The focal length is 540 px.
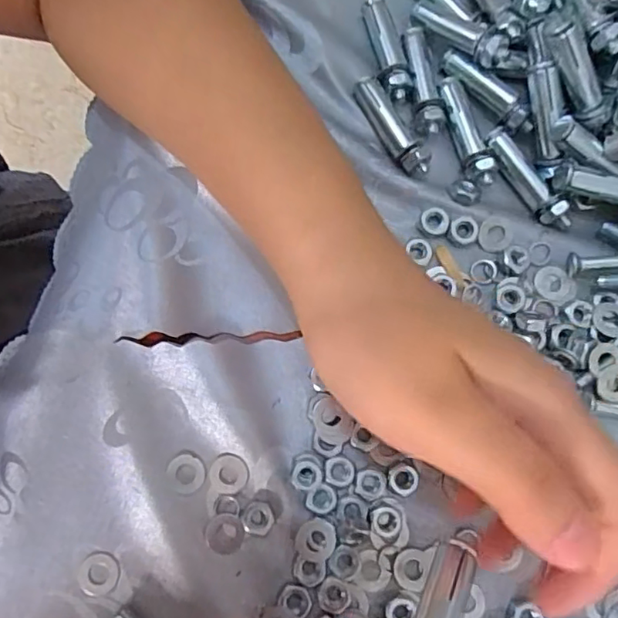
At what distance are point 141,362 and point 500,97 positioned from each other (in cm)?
20.8

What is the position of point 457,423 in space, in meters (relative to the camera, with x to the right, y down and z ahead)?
(0.037, 0.029, 0.140)

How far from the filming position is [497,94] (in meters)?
0.268

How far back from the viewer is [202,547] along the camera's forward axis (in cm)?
22.5

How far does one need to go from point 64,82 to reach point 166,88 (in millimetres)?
1050

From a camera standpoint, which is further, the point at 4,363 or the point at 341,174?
the point at 4,363

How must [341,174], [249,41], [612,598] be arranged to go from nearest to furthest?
1. [341,174]
2. [249,41]
3. [612,598]

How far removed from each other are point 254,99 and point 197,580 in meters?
0.193

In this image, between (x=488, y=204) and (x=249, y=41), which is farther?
(x=488, y=204)

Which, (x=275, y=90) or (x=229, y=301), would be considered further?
(x=229, y=301)

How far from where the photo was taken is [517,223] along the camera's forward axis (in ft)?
0.868

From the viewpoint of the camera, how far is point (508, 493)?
13.8cm

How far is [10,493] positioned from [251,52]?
207 millimetres

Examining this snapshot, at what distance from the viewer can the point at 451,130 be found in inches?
10.68

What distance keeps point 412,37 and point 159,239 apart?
157mm

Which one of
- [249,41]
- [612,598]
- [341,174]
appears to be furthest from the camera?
[612,598]

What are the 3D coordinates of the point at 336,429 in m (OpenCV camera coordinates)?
(0.011, 0.052, 0.234)

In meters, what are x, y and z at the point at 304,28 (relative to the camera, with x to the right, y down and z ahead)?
(-0.003, -0.139, 0.276)

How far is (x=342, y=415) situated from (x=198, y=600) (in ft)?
0.321

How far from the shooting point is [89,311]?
0.244 m

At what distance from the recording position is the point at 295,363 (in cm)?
24.5

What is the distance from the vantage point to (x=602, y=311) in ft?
0.843

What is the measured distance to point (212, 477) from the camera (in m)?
0.231
